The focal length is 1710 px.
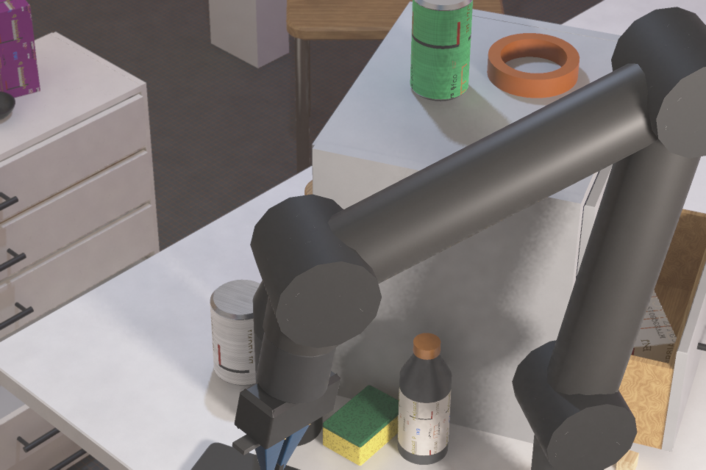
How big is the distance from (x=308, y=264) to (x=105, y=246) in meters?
1.64

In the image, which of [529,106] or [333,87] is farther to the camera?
[333,87]

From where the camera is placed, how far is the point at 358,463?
1937 mm

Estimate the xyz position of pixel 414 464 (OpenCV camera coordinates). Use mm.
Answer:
(70, 261, 1944)

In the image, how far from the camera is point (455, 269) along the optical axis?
186.5cm

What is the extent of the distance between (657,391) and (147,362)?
61.6 centimetres

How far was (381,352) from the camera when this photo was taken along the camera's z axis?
197.3cm

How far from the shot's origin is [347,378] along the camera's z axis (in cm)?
201.5

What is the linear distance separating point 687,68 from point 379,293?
12.91 inches

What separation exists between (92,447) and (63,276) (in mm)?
1064

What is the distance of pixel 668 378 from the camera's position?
74.06 inches

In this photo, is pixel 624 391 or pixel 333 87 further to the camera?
pixel 333 87

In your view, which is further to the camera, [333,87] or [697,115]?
[333,87]

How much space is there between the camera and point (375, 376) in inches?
78.64

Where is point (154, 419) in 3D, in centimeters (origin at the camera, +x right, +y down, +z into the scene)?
(-23.2, 21.6, 200.2)

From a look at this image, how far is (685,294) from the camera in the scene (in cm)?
216.5

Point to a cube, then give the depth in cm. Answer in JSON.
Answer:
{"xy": [628, 461], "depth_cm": 192.2}

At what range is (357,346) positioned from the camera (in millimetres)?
1980
